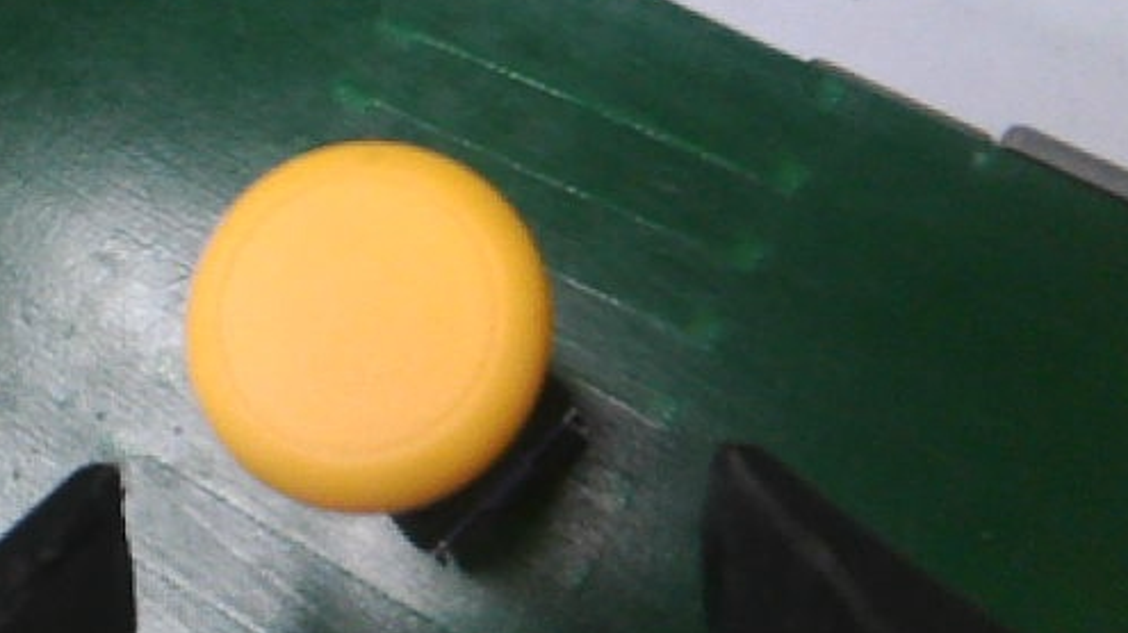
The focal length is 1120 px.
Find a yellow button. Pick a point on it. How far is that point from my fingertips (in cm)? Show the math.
Where the fingertips would meet: at (438, 543), depth ≈ 11.7 cm
Yellow button: at (374, 313), depth ≈ 12.0 cm
Forward = object depth - fingertip depth = 12.0 - 11.7 = 0.3 cm
Right of the fingertips ≈ -0.7 cm
Down from the fingertips ≈ -2.4 cm
Total distance = √(forward² + right² + down²) = √(0.3² + (-0.7)² + (-2.4)²) = 2.5 cm
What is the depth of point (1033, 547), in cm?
16.6
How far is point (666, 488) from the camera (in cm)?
17.4
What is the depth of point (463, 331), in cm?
11.8
